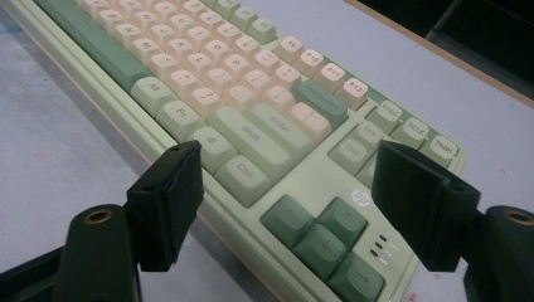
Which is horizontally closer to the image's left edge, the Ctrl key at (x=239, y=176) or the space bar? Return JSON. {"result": "the space bar"}
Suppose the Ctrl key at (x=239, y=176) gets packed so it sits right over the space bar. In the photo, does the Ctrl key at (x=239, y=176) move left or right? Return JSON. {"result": "left"}
